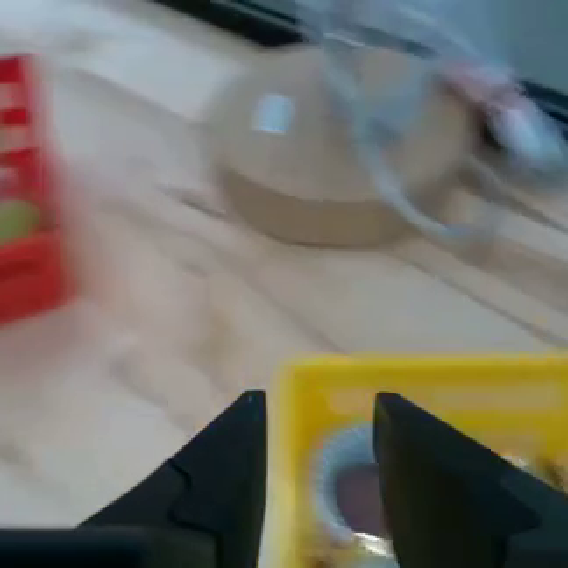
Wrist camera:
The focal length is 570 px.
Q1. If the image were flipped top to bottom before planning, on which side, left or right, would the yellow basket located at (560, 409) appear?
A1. Right

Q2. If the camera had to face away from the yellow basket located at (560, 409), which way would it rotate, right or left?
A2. Left

